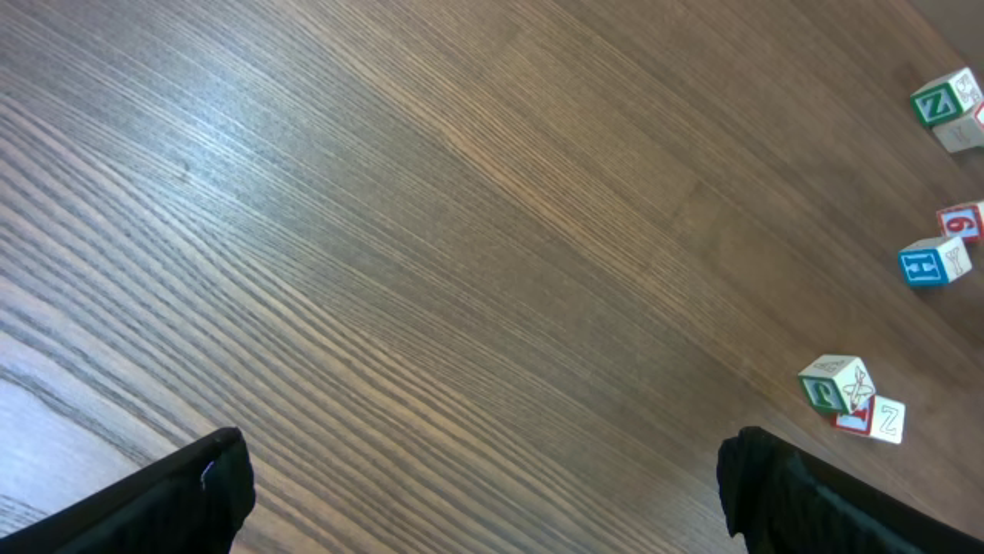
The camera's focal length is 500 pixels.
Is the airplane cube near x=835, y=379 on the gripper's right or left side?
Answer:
right
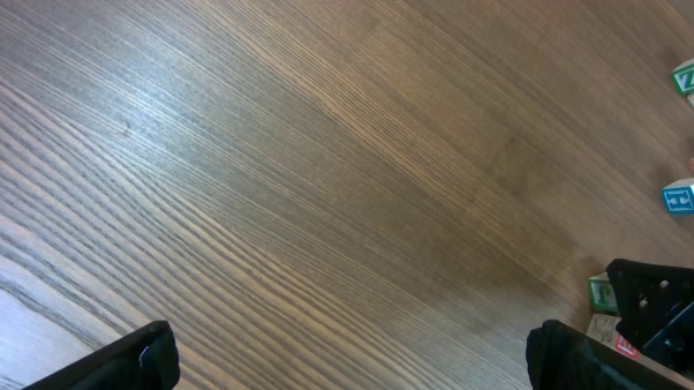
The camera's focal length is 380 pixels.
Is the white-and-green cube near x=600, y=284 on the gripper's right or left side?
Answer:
right
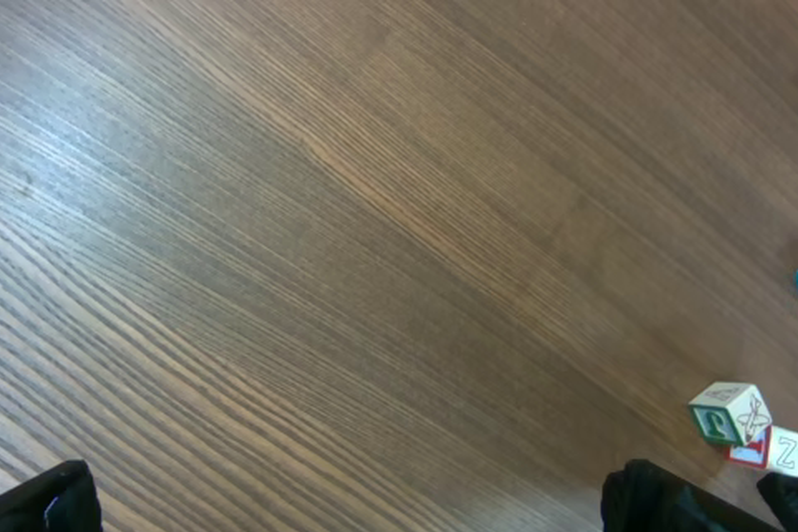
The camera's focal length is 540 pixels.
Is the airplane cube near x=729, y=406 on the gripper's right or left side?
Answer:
right
